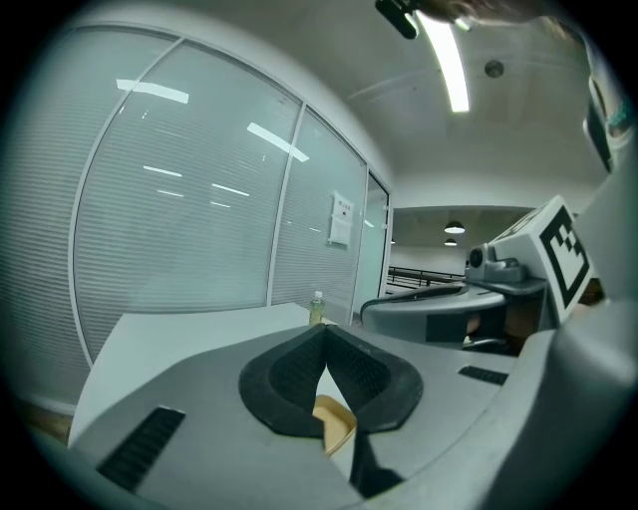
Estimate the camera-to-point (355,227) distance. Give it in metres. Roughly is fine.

1.65

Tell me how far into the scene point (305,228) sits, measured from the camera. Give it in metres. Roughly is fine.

1.13

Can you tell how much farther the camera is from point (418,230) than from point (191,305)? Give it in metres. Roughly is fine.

3.30

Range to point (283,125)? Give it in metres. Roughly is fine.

0.88

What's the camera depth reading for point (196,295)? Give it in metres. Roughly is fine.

0.62

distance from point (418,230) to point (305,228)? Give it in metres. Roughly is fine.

4.06

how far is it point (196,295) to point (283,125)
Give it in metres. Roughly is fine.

1.24

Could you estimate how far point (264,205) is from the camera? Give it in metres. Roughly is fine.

0.88

